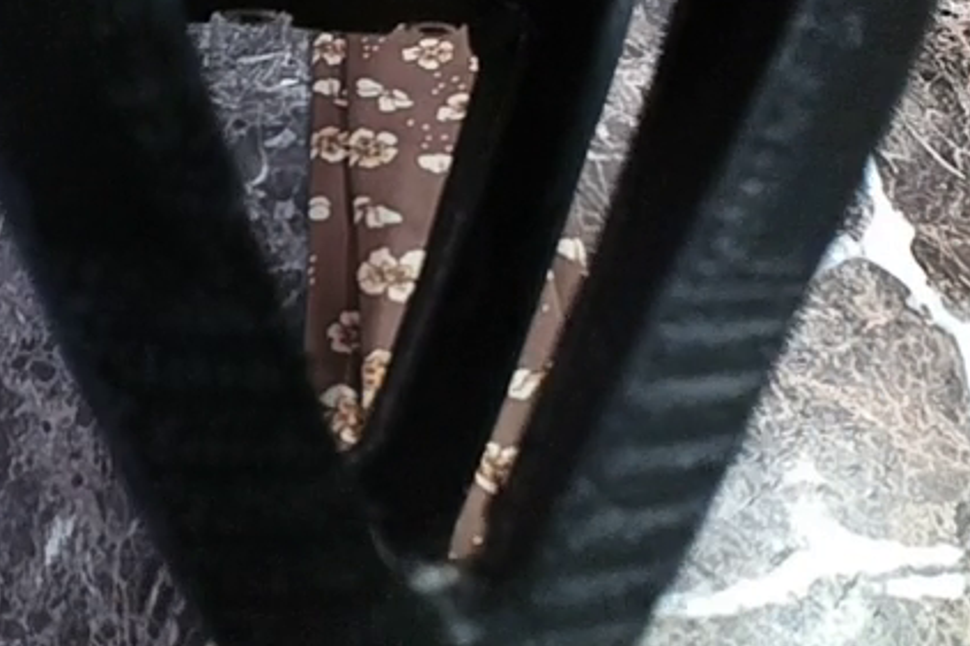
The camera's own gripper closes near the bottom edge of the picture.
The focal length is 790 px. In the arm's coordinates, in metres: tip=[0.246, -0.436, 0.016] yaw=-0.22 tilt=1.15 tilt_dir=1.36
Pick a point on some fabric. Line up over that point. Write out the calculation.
Fabric: at (389, 95)
Where the gripper would land: (438, 626)
Error right in the image ≈ -0.008 m
Error up in the image ≈ 0.109 m
Image right, in the arm's axes = (cos(yaw), sin(yaw)) = (cos(-0.22), sin(-0.22)) = (0.976, -0.218)
Image up, in the arm's axes = (-sin(yaw), cos(yaw)) = (0.218, 0.976)
Move = error right * image right + error up * image up = -0.008 * (0.976, -0.218) + 0.109 * (0.218, 0.976) = (0.016, 0.108) m
Goal = tip + move = (0.246, -0.436) + (0.016, 0.108) = (0.262, -0.328) m
Length of the move = sqrt(0.016^2 + 0.108^2) = 0.109 m
Lined up before the move (within 0.02 m)? 0.109 >= 0.02, so no
